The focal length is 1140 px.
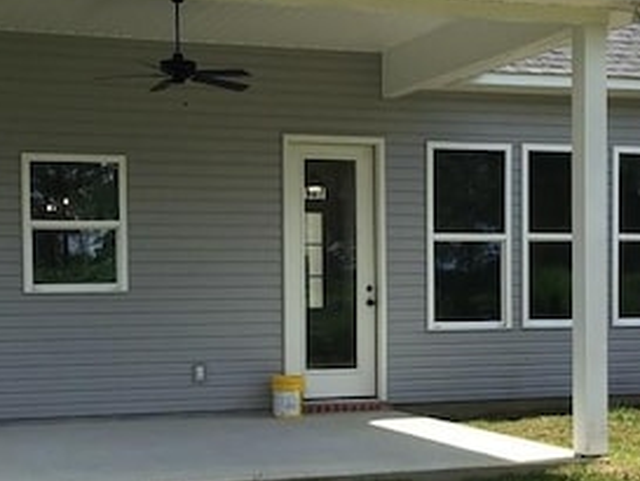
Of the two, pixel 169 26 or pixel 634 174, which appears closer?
pixel 169 26

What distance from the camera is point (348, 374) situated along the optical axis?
9.79m

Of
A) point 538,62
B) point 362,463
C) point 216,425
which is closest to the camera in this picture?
point 362,463

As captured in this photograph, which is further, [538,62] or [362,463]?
[538,62]

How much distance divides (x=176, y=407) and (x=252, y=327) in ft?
2.99

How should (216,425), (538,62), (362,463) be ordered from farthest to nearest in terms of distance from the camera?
(538,62), (216,425), (362,463)

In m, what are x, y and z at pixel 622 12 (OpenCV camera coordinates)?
(1.89, -1.41, 7.29)

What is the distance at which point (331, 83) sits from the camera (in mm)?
9806

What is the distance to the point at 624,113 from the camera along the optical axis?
10.7 meters

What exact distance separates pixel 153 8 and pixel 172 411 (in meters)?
3.21

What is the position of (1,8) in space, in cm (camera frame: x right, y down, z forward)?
(-230, -166, 831)

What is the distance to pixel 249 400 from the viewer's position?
948 cm

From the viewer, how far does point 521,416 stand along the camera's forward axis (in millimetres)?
9740

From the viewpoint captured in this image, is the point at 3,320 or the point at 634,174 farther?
the point at 634,174

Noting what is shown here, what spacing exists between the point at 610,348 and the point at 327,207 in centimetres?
298

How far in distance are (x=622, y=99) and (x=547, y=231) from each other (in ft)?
4.54

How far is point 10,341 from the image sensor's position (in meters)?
8.92

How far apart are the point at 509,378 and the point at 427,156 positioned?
6.98ft

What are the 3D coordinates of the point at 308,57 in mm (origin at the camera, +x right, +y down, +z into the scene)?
(-101, -1530, 9738)

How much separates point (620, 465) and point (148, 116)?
462 cm

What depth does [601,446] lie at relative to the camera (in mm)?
7279

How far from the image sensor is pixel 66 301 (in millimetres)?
9063

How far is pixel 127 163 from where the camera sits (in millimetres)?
9258
